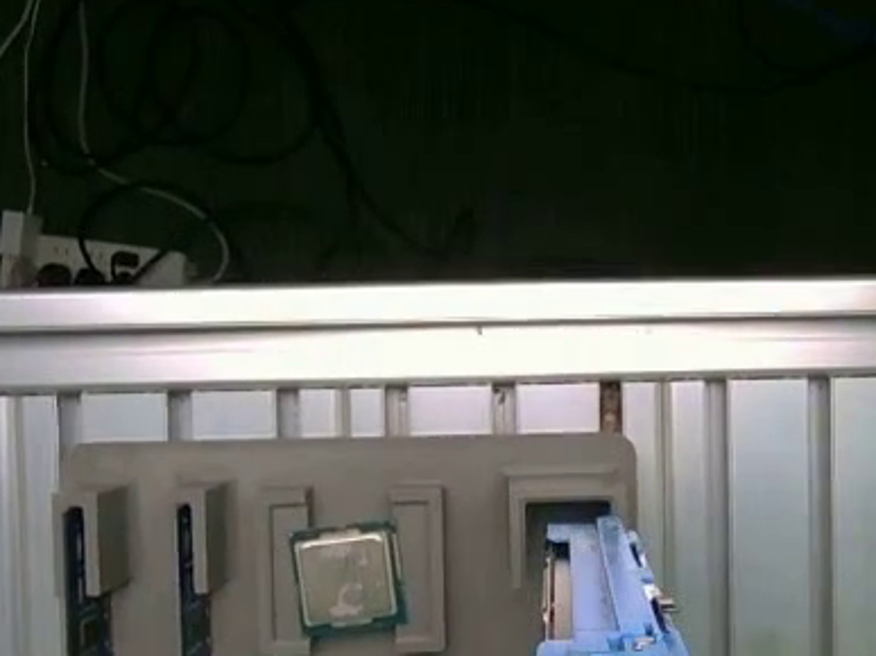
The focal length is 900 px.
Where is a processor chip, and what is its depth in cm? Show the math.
Position in the image: (345, 564)
Edge pixels: (342, 527), (352, 628)
Apparent span = √((352 - 342)² + (628 - 527)²) = 101 px
Actual span ≈ 3.6 cm
Distance from the camera = focal length · actual span / apparent span = 900 · 3.6 / 101 = 32.1 cm
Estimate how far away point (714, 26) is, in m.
1.182
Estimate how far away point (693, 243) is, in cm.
118.7
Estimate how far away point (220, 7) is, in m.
1.149
